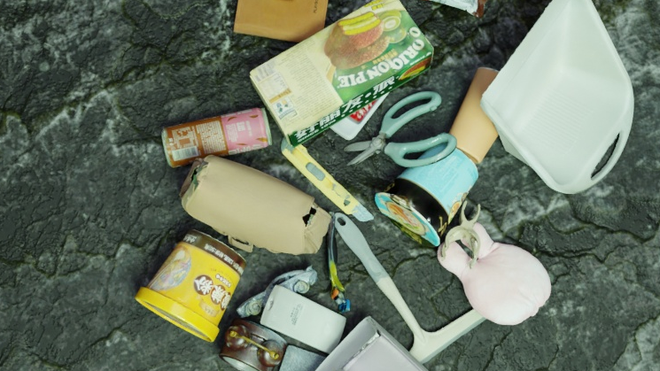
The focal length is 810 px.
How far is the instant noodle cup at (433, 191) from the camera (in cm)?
113.3
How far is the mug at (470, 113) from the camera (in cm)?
116.9
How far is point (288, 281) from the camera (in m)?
1.096
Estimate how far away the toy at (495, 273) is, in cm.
113.9
